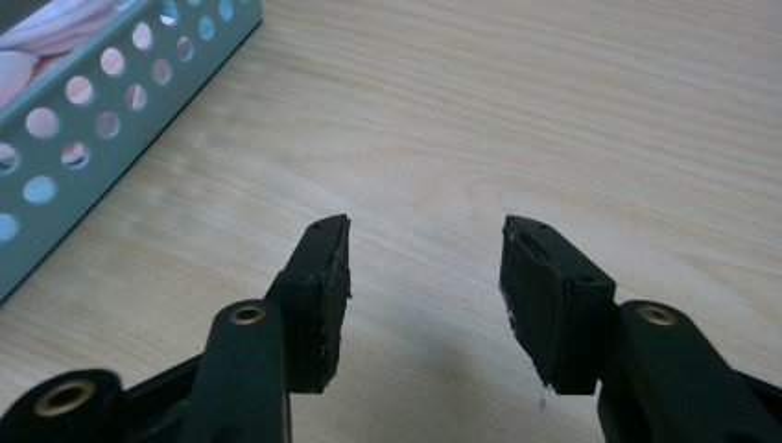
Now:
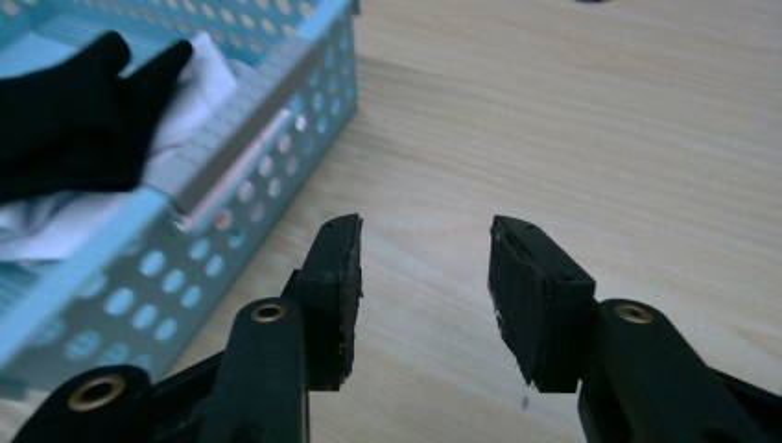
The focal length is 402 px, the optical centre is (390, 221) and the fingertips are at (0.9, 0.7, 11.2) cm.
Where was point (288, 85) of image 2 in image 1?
out of view
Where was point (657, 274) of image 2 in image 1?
[600, 199]
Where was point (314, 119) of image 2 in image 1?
[191, 15]
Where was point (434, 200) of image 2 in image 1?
[346, 121]
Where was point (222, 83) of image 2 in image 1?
out of view
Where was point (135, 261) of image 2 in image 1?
out of view
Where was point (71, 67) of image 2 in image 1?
out of view
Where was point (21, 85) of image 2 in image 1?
out of view
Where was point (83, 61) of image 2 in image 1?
out of view
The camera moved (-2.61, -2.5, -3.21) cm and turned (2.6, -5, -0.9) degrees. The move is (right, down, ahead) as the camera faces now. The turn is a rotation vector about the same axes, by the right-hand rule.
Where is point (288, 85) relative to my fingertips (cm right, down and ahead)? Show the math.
Match in image 1: out of view, so can't triangulate
Depth by eye ~ 14.6 cm
Right of the camera = (x - centre x) * depth / focal length = (288 - 390) * 14.6 / 402 = -3.7 cm
Down from the camera = (y - centre y) * depth / focal length = (85 - 221) * 14.6 / 402 = -4.9 cm
From the fingertips = (right, down, depth) - fingertips = (-3.7, -4.9, 14.6) - (0.9, 0.7, 11.2) = (-4.6, -5.6, 3.4) cm
Between the fingers? no
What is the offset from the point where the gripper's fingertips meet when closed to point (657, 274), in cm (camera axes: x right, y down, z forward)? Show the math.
Match in image 1: (600, 199)
Lens distortion: small
With the camera's turn undone = (600, 199) rotated by (-2.6, 5, 0.9) degrees = (647, 220)
Parallax in y = 220 - 274 = -54 px
Pixels from centre = 220 - 221 = -1 px
Depth = (focal length * move down - pixels from centre * move ahead) / parallax = (402 * (-2.5) - (-1) * (-3.21)) / (-54) = (-1005 - 3.21) / (-54) = -1008.21 / (-54) = 18.7 cm
Right of the camera = (x - centre x) * depth / focal length = (657 - 390) * 18.7 / 402 = 12.4 cm
Down from the camera = (y - centre y) * depth / focal length = (274 - 221) * 18.7 / 402 = 2.5 cm
From the fingertips = (right, down, depth) - fingertips = (12.4, 2.5, 18.7) - (0.9, 0.7, 11.2) = (11.5, 1.8, 7.5) cm
Between the fingers? no
